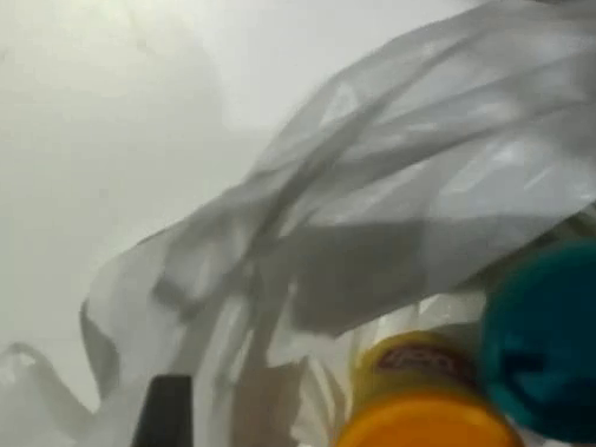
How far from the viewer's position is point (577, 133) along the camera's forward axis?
0.208m

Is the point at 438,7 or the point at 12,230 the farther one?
the point at 12,230

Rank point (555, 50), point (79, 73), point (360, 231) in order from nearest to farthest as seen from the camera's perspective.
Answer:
point (555, 50), point (360, 231), point (79, 73)

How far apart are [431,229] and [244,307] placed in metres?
0.052

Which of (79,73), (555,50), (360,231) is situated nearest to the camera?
(555,50)

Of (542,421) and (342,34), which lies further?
(342,34)

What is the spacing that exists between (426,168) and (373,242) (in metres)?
0.024

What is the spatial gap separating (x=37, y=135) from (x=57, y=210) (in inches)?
0.94

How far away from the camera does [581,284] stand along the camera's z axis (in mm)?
207

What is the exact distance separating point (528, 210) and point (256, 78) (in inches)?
3.29

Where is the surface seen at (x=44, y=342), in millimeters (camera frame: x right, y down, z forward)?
(-84, 39, 281)

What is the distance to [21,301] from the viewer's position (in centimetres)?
27.7

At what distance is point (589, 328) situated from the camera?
20.9cm

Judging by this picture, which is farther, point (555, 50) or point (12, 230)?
point (12, 230)

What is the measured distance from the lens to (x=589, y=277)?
0.676ft

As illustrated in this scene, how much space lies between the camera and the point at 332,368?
26.7 cm

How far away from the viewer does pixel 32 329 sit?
0.920 ft

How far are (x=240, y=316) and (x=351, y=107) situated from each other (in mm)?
64

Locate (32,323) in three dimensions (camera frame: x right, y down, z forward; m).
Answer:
(-0.087, 0.033, 0.279)

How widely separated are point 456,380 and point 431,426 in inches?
0.67

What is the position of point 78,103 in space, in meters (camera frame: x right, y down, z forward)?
(-0.064, -0.035, 0.253)

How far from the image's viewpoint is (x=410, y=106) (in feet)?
0.709

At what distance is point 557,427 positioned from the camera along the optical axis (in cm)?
21.2
